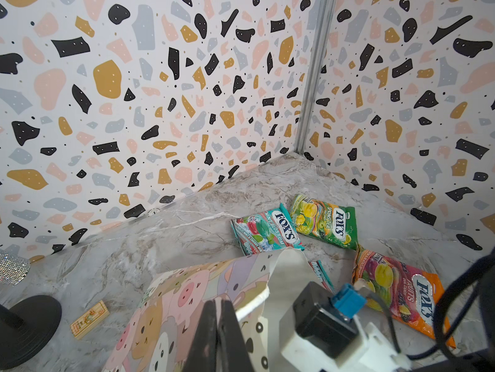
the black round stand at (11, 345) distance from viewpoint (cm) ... 36
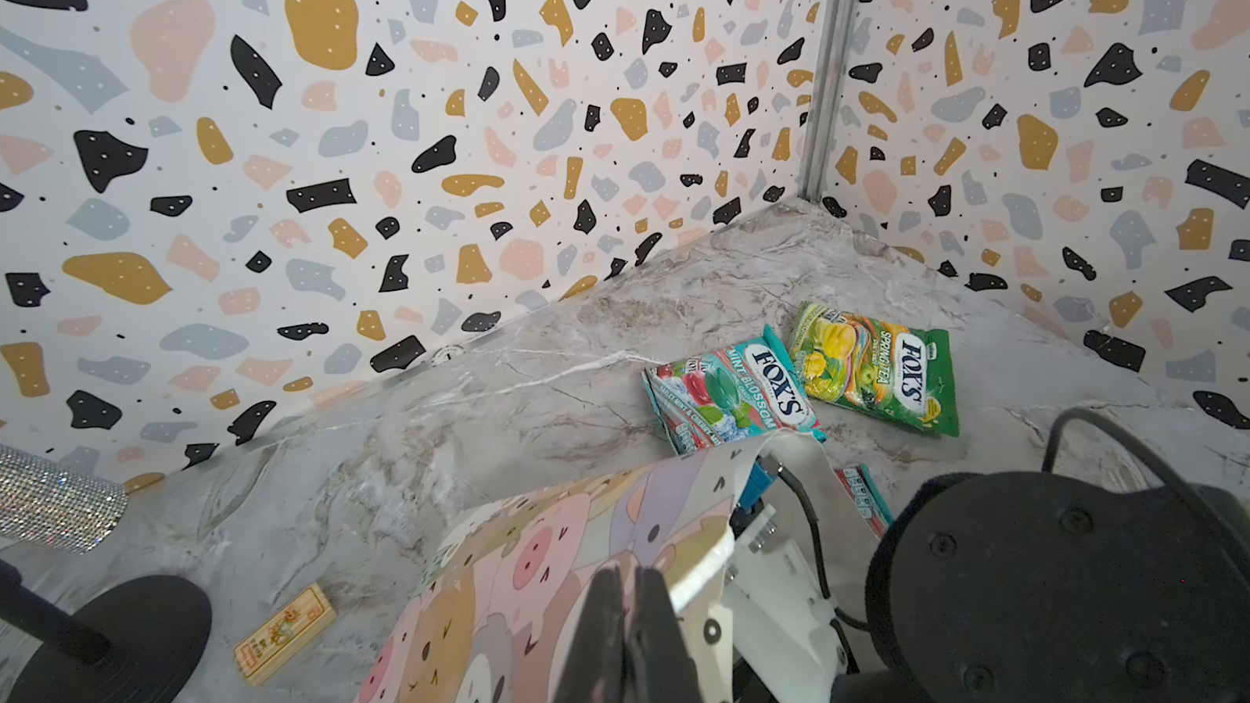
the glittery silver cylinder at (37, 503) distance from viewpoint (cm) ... 28
